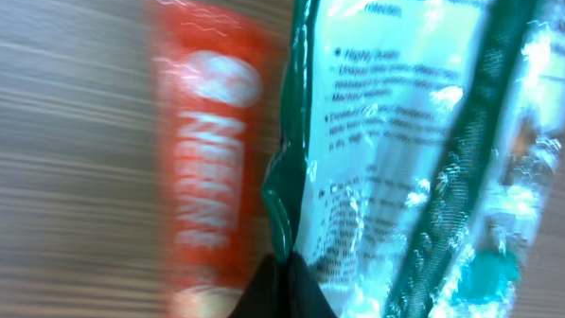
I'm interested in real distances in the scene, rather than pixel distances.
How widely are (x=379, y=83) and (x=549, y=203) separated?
0.409 feet

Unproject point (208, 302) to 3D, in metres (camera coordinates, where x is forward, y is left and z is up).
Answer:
(0.132, 0.032, -0.061)

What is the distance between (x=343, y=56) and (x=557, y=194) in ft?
0.477

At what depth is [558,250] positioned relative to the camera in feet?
0.565

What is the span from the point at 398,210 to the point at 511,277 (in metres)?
0.089

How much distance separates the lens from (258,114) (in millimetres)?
114

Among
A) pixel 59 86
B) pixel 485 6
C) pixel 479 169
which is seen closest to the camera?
pixel 59 86

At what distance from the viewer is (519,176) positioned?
0.483 feet

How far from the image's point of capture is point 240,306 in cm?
6.3

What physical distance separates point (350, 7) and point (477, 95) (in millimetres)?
70

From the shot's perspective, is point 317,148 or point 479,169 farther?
point 479,169

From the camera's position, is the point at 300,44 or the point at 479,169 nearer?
the point at 300,44

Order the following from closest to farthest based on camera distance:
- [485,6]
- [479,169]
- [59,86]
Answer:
[59,86], [485,6], [479,169]

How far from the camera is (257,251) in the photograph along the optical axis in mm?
130

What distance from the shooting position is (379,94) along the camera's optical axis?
11.9cm

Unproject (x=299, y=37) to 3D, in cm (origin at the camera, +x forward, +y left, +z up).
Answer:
(10.6, -0.6, 4.2)

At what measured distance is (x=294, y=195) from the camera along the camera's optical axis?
12.1 centimetres

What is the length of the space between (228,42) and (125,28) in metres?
0.033

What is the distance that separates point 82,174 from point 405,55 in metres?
0.126

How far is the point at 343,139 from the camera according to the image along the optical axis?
4.62 inches

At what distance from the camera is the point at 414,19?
113 mm

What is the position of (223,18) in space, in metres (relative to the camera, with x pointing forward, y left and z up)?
(0.103, 0.020, 0.047)

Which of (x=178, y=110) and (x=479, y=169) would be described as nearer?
(x=178, y=110)
